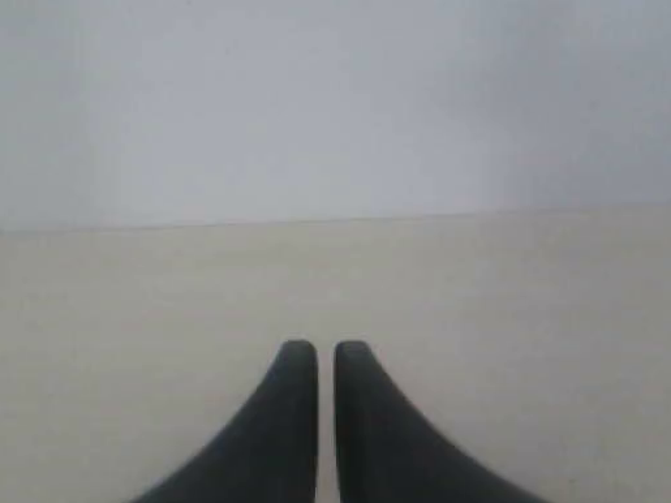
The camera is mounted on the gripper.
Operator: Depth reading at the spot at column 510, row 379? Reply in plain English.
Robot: The distance between the lens and the spot at column 510, row 379 is 42.6 cm.
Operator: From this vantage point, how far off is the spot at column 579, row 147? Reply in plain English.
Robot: The scene depth at the spot at column 579, row 147 is 62.4 cm.
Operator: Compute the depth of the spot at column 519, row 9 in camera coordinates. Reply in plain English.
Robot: The spot at column 519, row 9 sits 55.3 cm from the camera.
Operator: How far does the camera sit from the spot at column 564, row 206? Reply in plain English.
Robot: The spot at column 564, row 206 appears at a camera distance of 65.3 cm.
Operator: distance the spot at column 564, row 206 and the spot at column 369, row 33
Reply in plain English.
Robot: The spot at column 564, row 206 and the spot at column 369, row 33 are 26.7 cm apart.
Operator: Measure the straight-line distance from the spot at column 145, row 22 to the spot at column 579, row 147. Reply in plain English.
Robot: In the real scene, the spot at column 145, row 22 and the spot at column 579, row 147 are separated by 41.5 cm, point to point.
